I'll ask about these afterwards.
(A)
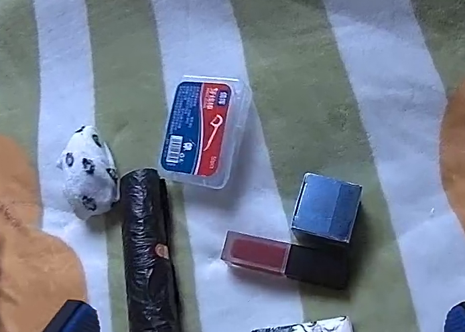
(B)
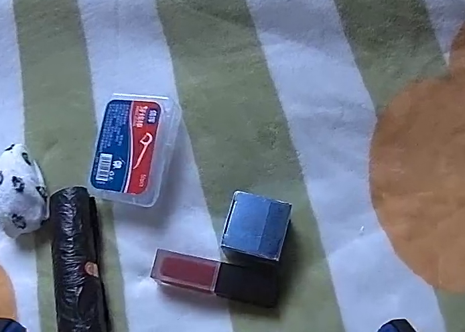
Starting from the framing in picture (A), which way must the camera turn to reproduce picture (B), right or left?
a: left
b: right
b
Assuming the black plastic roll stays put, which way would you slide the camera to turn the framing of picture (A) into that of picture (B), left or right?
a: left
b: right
b
